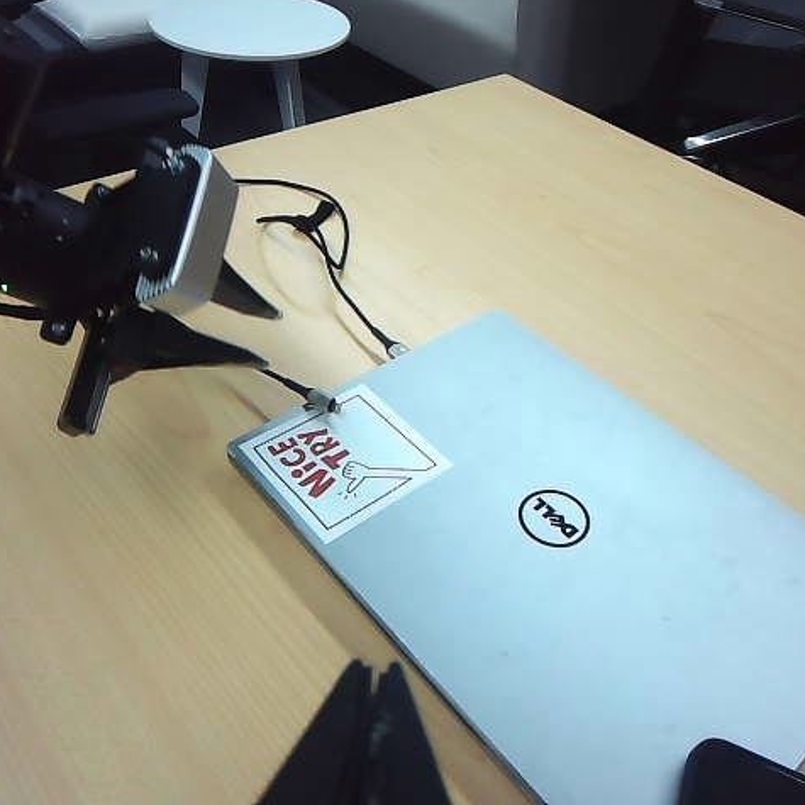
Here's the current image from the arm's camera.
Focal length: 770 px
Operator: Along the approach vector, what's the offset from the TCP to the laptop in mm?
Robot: 241 mm
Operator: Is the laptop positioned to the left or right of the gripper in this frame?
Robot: right
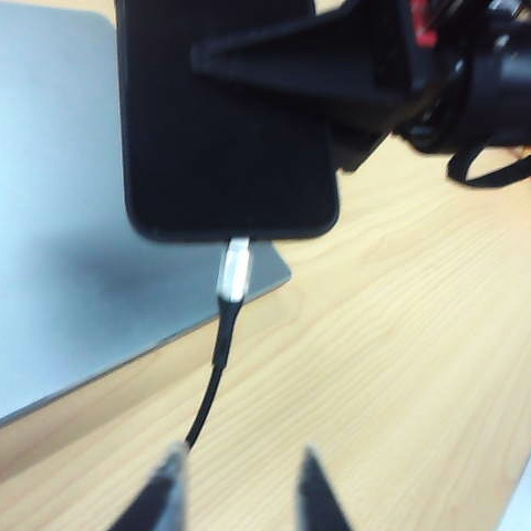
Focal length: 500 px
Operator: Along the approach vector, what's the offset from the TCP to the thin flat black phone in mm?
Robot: 129 mm
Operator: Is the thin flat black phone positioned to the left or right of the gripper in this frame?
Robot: left
